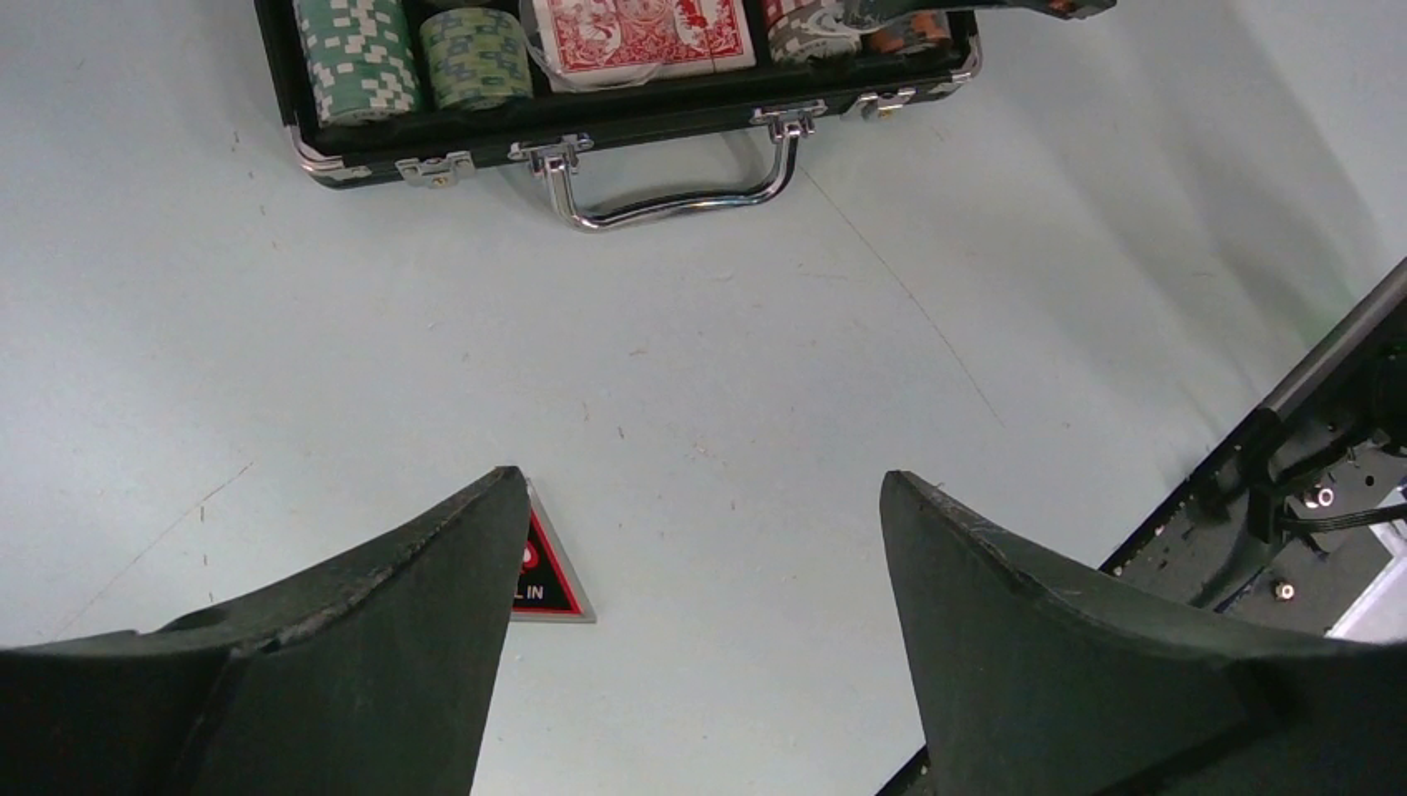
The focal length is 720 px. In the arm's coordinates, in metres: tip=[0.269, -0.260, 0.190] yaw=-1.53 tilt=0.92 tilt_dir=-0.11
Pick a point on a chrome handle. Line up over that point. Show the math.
Chrome handle: at (788, 123)
Spot straight below the gripper: (626, 448)
Gap right in the image ~ 0.068 m
Gap up in the image ~ 0.142 m
Image right, in the arm's axes = (cos(yaw), sin(yaw)) = (cos(-1.53), sin(-1.53)) = (0.041, -0.999)
Image up, in the arm's axes = (-sin(yaw), cos(yaw)) = (0.999, 0.041)
Move = gap right * image right + gap up * image up = 0.068 * (0.041, -0.999) + 0.142 * (0.999, 0.041) = (0.145, -0.062) m
Goal = tip + move = (0.269, -0.260) + (0.145, -0.062) = (0.414, -0.322) m
Length of the move = sqrt(0.145**2 + (-0.062)**2) = 0.158 m
Lined up before moving (within 0.02 m)? 0.158 >= 0.02, so no
